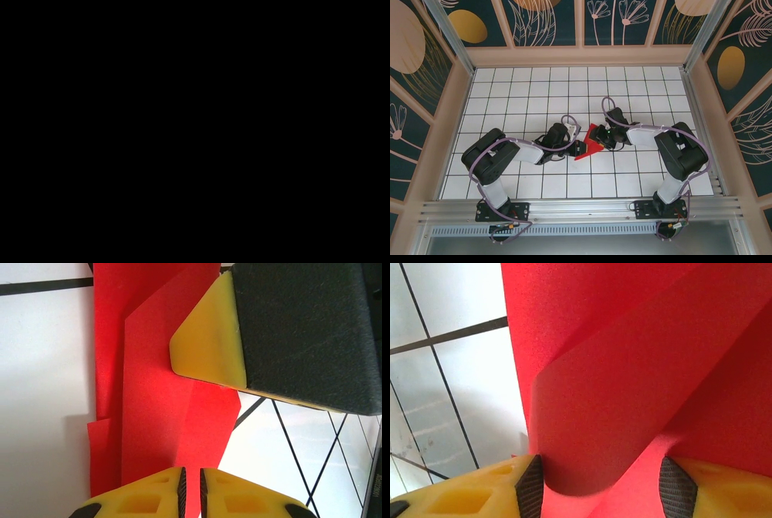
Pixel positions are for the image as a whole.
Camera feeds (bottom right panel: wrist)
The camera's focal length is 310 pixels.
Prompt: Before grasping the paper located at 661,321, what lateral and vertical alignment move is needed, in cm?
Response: right by 1.2, up by 4.8

